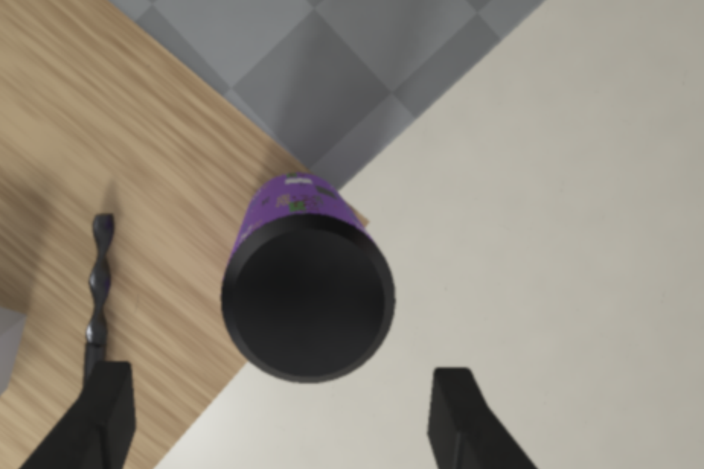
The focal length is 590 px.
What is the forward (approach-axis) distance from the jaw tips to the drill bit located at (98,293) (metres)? 0.151 metres
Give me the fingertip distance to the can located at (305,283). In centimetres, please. 4.0 centimetres
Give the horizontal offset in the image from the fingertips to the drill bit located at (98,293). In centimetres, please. Left: 9.5 centimetres
